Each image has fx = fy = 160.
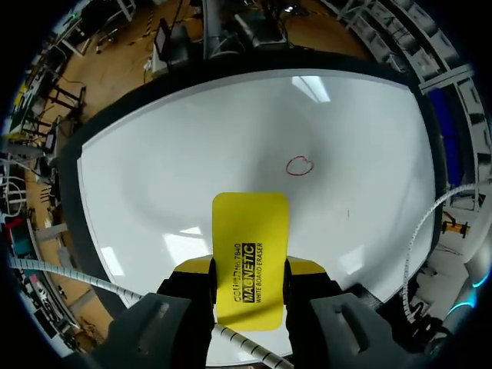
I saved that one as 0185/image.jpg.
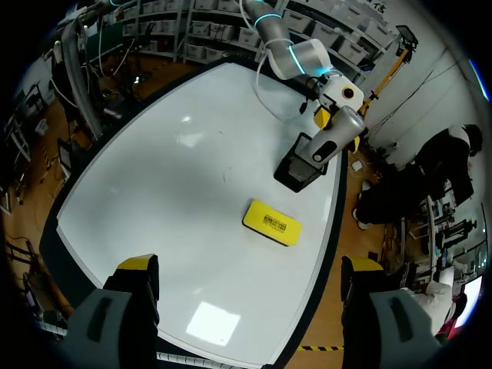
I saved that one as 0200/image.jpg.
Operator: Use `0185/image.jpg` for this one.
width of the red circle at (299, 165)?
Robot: 0.028 metres
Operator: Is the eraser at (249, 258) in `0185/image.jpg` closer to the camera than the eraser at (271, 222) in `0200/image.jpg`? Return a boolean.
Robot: True
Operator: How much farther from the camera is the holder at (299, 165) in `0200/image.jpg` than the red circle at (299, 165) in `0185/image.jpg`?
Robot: 0.086 metres
